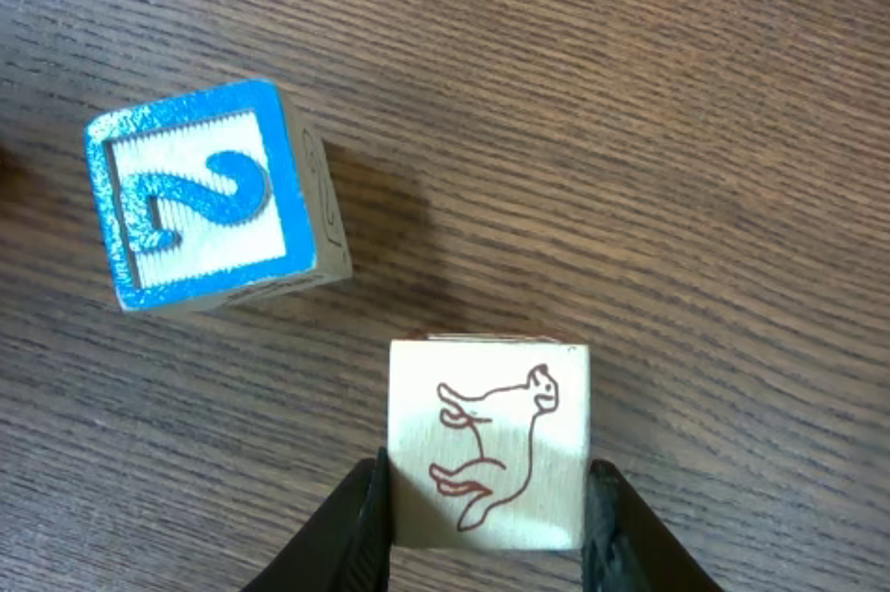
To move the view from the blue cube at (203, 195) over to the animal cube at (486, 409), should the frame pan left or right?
Right

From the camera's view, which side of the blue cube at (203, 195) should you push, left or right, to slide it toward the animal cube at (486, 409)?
Left

